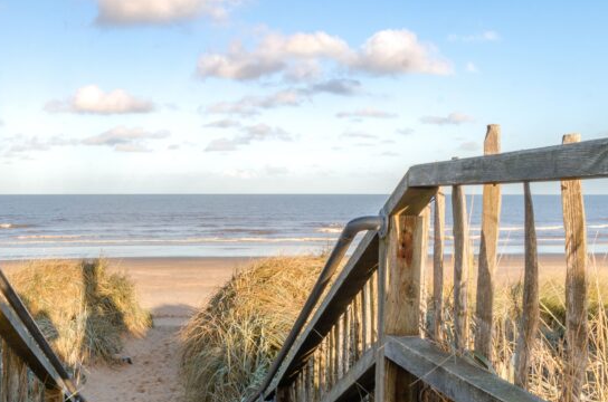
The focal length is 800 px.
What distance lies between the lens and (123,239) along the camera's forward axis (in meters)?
34.4

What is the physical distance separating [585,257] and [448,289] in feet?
22.8

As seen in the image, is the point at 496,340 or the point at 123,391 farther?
the point at 123,391

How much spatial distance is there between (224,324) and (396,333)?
18.2 ft

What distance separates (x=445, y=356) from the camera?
106 inches

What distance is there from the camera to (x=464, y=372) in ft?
8.05

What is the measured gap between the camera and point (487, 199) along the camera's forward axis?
8.71 feet

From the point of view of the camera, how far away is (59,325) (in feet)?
30.7

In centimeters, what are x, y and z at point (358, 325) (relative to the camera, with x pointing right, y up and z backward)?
(27, -64, -412)

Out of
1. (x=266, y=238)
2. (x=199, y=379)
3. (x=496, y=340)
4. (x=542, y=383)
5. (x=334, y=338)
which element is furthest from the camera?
(x=266, y=238)

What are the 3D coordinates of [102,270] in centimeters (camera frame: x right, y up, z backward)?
(-294, -102, -1140)

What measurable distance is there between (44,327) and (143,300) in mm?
6315

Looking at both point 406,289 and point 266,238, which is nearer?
point 406,289

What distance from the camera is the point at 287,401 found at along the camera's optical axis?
5.57 meters

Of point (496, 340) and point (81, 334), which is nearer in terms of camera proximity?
point (496, 340)

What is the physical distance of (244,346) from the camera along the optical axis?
25.2 ft

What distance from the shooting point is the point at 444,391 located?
255cm

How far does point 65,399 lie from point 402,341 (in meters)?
3.26

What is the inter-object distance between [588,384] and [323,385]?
2245 mm

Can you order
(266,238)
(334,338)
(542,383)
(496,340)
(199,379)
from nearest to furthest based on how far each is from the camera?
(542,383) → (496,340) → (334,338) → (199,379) → (266,238)

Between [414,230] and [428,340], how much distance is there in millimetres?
420

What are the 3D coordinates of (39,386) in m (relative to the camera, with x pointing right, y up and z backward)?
(-1.76, -1.24, -5.11)

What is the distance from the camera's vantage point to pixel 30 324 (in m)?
4.27
